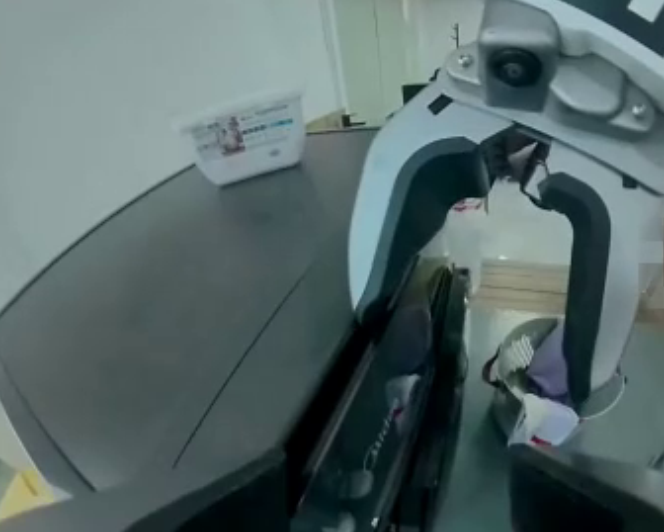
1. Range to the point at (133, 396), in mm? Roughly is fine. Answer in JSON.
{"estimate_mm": 152}
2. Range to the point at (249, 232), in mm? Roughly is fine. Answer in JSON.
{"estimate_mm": 271}
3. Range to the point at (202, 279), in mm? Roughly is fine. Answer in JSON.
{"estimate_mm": 227}
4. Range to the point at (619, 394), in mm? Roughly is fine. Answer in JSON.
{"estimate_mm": 497}
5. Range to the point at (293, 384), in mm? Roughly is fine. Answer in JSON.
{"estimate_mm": 133}
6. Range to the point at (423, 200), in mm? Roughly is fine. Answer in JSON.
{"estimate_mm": 149}
